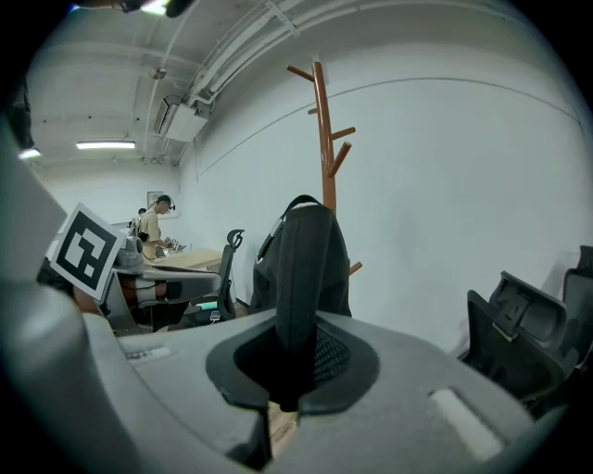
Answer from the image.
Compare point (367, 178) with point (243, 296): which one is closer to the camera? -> Point (367, 178)
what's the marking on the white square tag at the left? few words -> black and white fiducial-style pattern
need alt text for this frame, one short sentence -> Fisheye wrist view of an office with a black bag, a wooden coat stand and office chairs.
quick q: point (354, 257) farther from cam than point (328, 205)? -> Yes
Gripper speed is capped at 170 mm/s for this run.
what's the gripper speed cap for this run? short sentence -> The gripper speed is capped at 170 mm/s.
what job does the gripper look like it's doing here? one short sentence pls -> It seems to be handling a black backpack near a coat stand.
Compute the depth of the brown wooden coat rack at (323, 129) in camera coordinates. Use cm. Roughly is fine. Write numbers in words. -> Thirty centimetres
